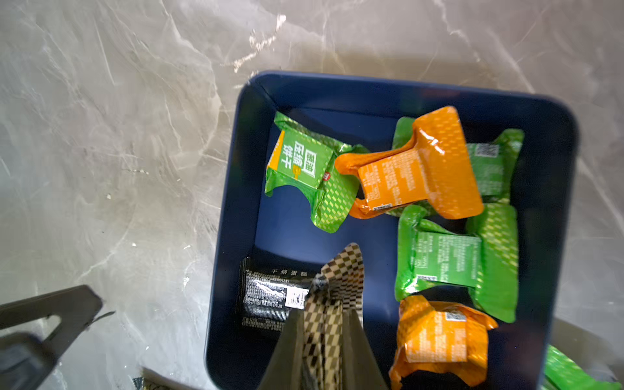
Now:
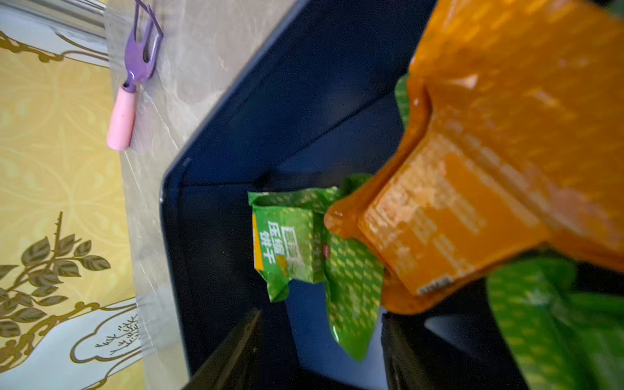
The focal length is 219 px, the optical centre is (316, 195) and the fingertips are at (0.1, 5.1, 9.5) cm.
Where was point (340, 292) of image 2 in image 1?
[327, 200]
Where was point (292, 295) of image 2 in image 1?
[274, 196]
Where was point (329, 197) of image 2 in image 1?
[342, 148]
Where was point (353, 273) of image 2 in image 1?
[339, 193]
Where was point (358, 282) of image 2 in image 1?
[340, 198]
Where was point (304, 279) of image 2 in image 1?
[309, 186]
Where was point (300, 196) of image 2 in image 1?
[321, 138]
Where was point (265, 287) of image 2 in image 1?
[259, 183]
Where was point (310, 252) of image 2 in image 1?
[322, 172]
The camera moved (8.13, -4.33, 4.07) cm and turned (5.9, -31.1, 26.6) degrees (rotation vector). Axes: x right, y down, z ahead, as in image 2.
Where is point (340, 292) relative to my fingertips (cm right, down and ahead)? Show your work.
Match in image 1: (327, 200)
Lens distortion: small
With the camera's turn undone = (327, 200) rotated by (-5.9, 31.1, -26.6) degrees = (466, 187)
Disparity in x = 466 - 340 = 126 px
Pixels from centre = 466 - 316 = 150 px
Depth = (focal length * move right - pixels from centre * move ahead) / disparity = (219 * 8.13 - 150 * 4.07) / 126 = (1780.47 - 610.5) / 126 = 1169.97 / 126 = 9.3 cm
Right of the camera ≈ 1.0 cm
Down from the camera ≈ 3.8 cm
Offset = (right, down, depth) - fingertips = (1.0, 3.8, 9.3) - (0.1, 5.1, 9.5) = (0.9, -1.3, -0.2) cm
Between the fingers? maybe
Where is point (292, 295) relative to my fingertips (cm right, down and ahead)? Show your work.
Match in image 1: (274, 196)
Lens distortion: small
With the camera's turn undone = (274, 196) rotated by (-5.9, 31.1, -26.6) degrees = (403, 210)
Disparity in x = 403 - 292 = 111 px
Pixels from centre = 403 - 316 = 87 px
Depth = (focal length * move right - pixels from centre * move ahead) / disparity = (219 * 8.13 - 87 * 4.07) / 111 = (1780.47 - 354.09) / 111 = 1426.38 / 111 = 12.9 cm
Right of the camera ≈ -1.4 cm
Down from the camera ≈ 5.5 cm
Offset = (right, down, depth) - fingertips = (-1.4, 5.5, 12.9) - (0.1, 5.1, 9.5) = (-1.5, 0.4, 3.4) cm
Between the fingers? no
